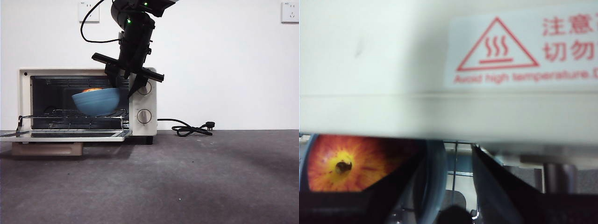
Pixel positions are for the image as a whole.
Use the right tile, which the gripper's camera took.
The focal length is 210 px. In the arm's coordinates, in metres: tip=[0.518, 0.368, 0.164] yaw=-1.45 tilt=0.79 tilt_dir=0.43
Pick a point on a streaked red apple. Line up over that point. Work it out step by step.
Streaked red apple: pixel (343, 164)
Spot straight below the gripper: (453, 162)
Error right in the image ≈ -0.068 m
Error up in the image ≈ -0.001 m
Image right, in the arm's axes = (cos(yaw), sin(yaw)) = (cos(-1.45), sin(-1.45)) = (0.121, -0.993)
Image up, in the arm's axes = (-sin(yaw), cos(yaw)) = (0.993, 0.121)
Move = error right × image right + error up × image up = -0.068 × (0.121, -0.993) + (-0.001) × (0.993, 0.121) = (-0.009, 0.067) m
Goal = tip + move = (0.518, 0.368) + (-0.009, 0.067) = (0.509, 0.435) m
Length of the move = √((-0.009)² + 0.067²) = 0.068 m
Lined up before moving (within 0.02 m)? 0.068 ≥ 0.02, so no
